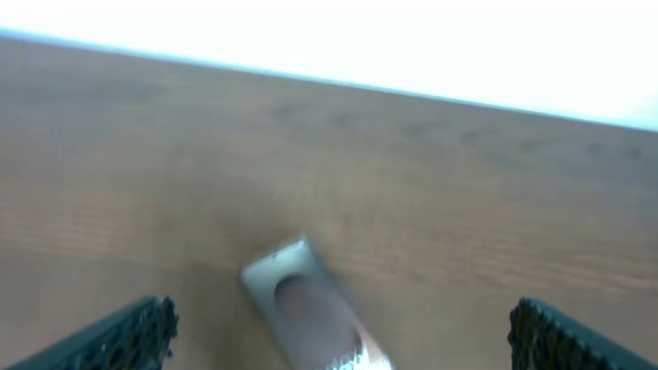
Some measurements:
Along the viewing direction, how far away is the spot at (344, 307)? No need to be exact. 350 mm
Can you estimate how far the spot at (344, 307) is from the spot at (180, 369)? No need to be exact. 146 mm
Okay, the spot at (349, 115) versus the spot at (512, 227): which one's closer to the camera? the spot at (512, 227)
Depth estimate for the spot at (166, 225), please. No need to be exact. 385 mm
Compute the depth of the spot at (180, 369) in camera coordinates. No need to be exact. 302 mm
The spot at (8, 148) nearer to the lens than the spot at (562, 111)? yes
